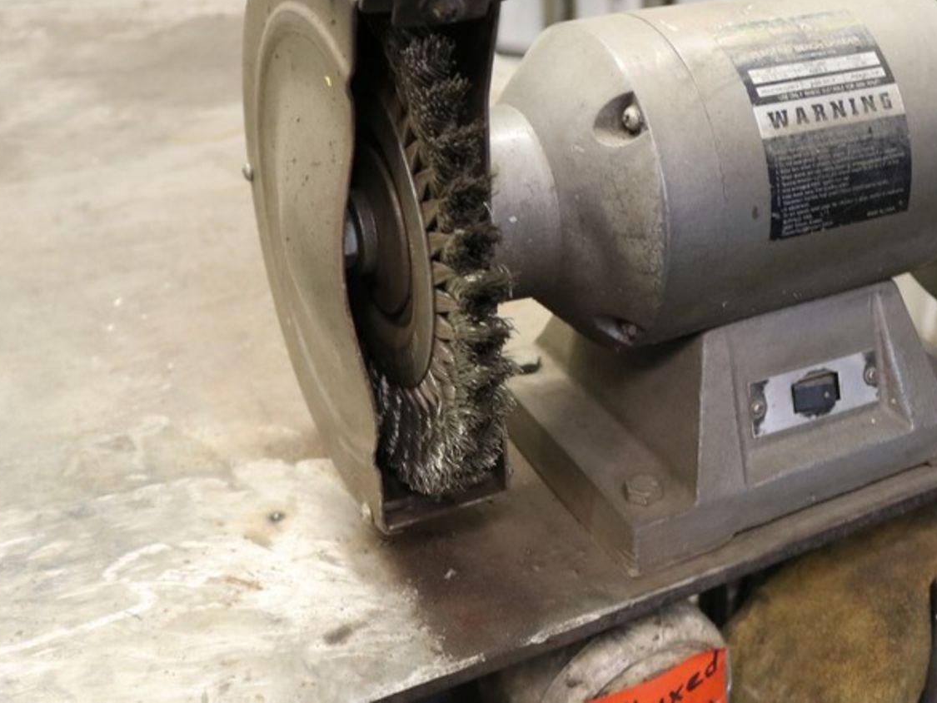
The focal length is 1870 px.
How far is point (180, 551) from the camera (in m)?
0.755
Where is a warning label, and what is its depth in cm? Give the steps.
Position in the image: (823, 121)
Edge pixels: (787, 18), (858, 220)
Size in pixels = sqrt((858 - 787)^2 + (220 - 18)^2) = 214 px
Actual size: about 8.6 cm
Depth = focal length * actual size / size in pixels = 1870 * 8.6 / 214 = 75.1 cm
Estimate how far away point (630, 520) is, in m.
0.746
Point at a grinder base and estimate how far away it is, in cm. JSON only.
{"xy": [759, 421], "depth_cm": 78.7}
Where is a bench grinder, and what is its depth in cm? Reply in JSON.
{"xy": [700, 202], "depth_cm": 71.9}
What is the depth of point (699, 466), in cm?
75.9
